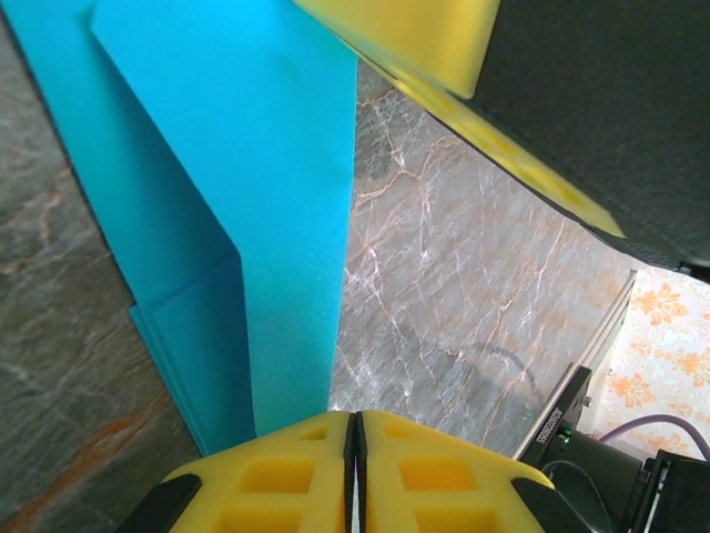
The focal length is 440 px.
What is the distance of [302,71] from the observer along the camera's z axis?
0.237 ft

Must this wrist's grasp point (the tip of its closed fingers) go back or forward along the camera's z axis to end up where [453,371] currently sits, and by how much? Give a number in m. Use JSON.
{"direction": "forward", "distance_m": 0.072}

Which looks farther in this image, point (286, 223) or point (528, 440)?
point (528, 440)

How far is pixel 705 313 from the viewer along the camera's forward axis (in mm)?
520

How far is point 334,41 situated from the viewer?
0.075 m

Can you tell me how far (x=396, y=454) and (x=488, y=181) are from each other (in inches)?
3.97

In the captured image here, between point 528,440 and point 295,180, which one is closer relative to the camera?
point 295,180

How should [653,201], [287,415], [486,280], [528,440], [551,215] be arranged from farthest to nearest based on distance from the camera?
[528,440] → [551,215] → [486,280] → [287,415] → [653,201]

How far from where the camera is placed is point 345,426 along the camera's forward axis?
80 millimetres

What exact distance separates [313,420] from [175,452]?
25mm

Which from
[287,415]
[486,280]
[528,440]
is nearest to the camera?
[287,415]

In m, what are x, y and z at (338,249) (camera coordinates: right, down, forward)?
(-0.002, -0.004, 0.091)

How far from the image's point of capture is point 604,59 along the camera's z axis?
0.042m

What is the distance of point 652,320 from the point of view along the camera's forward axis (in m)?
0.561

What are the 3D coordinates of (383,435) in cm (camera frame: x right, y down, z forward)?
(0.6, 3.0, 7.7)

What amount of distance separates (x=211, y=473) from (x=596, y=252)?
0.323 meters

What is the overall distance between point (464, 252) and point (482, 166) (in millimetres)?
28

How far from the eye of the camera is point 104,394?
0.209 feet

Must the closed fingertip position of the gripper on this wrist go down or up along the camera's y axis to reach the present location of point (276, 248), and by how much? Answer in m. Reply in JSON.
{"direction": "up", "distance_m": 0.038}

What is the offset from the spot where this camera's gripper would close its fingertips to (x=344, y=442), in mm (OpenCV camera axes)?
(-2, -5, -19)

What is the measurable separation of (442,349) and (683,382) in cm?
58.4

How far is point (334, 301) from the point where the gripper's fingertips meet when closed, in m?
0.028

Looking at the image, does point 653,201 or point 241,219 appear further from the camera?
point 241,219

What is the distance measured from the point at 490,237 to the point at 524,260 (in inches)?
1.80

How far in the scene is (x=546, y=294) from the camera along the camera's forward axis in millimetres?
241

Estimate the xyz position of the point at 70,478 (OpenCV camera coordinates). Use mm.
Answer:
(-41, 31, 63)

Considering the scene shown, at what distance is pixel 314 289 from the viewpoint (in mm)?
89
